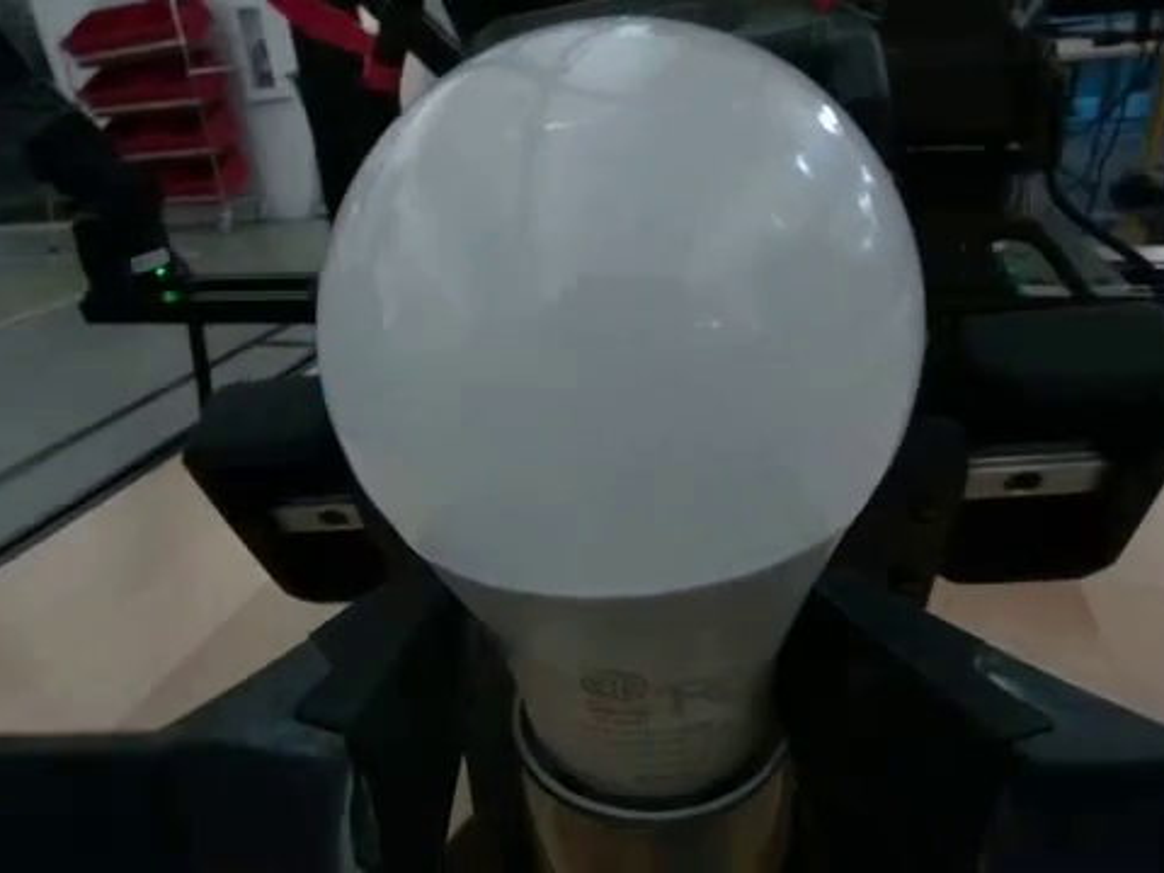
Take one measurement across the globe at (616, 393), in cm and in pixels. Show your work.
Physical span: about 4.8 cm
Endpoints: (323, 269), (866, 499)
Apparent span = sqrt((866 - 323)^2 + (499 - 269)^2) = 590 px
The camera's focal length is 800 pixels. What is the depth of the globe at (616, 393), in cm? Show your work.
Depth = focal length * physical span / apparent span = 800 * 4.8 / 590 = 6.5 cm
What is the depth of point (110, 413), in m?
2.070
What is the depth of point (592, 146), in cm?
6.2
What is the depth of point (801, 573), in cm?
6.8
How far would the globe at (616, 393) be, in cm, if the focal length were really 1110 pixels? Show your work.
Depth = focal length * physical span / apparent span = 1110 * 4.8 / 590 = 9.0 cm
